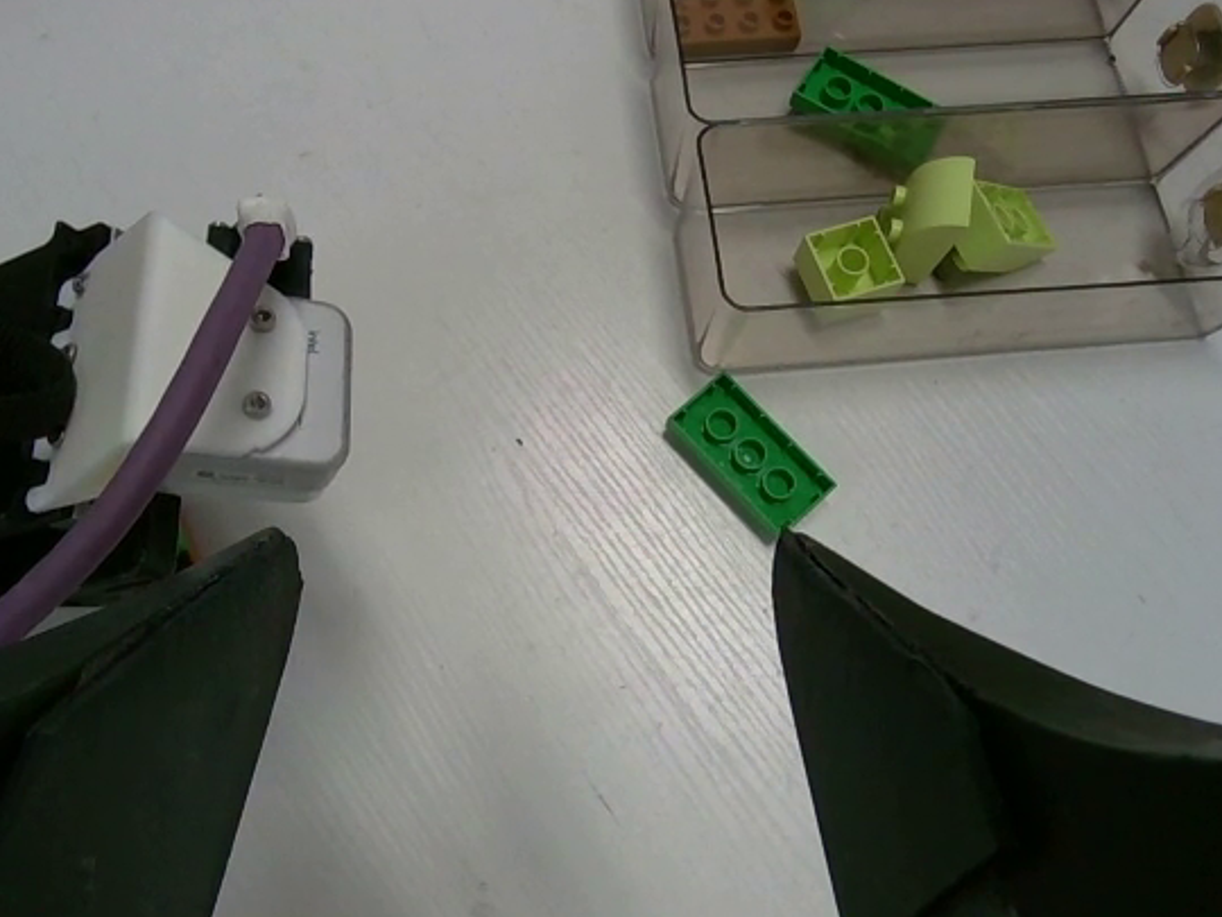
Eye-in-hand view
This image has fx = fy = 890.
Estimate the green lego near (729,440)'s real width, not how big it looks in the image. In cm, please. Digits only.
3.4

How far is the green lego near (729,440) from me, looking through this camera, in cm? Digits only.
35.2

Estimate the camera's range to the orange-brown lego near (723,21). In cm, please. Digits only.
40.6

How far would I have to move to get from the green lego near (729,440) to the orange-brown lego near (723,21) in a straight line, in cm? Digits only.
20.1

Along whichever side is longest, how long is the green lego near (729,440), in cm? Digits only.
6.3

